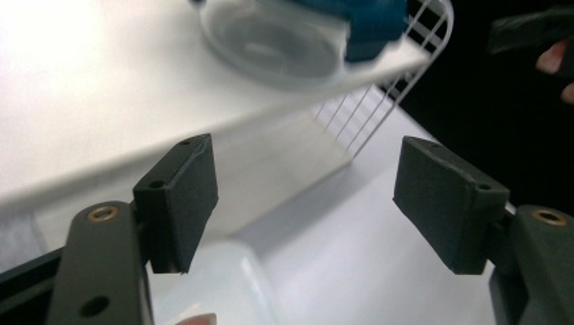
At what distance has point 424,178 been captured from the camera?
0.09 metres

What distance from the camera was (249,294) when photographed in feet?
0.81

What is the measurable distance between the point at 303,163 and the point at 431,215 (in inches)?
13.34

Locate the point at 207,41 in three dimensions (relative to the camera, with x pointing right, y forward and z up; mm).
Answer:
(-58, 214, 89)

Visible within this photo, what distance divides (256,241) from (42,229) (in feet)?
0.69

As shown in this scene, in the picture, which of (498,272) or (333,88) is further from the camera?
(333,88)

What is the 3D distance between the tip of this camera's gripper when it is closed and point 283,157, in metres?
0.31

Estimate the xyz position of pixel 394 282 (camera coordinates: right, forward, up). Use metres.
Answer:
(0.137, 0.374, -0.153)

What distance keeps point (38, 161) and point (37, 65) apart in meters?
0.07

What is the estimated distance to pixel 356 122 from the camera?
0.55 m

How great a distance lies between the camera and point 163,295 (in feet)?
0.74

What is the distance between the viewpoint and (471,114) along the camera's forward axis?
776mm

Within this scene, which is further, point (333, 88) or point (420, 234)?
point (420, 234)

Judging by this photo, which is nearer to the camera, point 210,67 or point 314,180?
point 210,67

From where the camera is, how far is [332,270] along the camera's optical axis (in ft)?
1.17

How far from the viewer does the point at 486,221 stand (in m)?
0.07

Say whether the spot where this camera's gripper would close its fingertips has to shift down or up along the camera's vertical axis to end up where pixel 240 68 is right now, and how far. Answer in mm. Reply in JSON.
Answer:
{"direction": "up", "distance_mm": 61}

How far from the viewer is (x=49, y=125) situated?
13.6cm

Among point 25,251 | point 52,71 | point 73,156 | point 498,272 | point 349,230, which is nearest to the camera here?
point 498,272

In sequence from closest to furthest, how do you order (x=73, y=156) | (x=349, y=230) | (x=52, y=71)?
(x=73, y=156), (x=52, y=71), (x=349, y=230)

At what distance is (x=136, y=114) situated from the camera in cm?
15.5

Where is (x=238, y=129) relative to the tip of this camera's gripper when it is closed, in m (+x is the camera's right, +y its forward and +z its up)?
(-0.034, 0.074, 0.016)

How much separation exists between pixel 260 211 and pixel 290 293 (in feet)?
0.32

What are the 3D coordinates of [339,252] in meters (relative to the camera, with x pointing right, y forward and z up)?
(0.066, 0.374, -0.114)

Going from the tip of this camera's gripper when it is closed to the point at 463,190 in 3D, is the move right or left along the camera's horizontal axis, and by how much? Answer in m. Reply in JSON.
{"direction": "right", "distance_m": 0.041}

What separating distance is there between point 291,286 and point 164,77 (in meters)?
0.26

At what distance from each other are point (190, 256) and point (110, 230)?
24 millimetres
